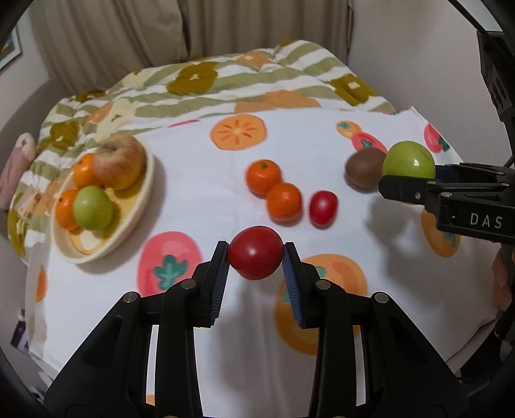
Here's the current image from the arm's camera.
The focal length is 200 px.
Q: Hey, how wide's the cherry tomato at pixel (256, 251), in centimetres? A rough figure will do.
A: 3
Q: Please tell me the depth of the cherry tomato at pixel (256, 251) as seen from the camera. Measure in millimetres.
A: 103
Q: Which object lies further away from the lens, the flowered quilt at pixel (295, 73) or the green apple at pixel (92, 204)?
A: flowered quilt
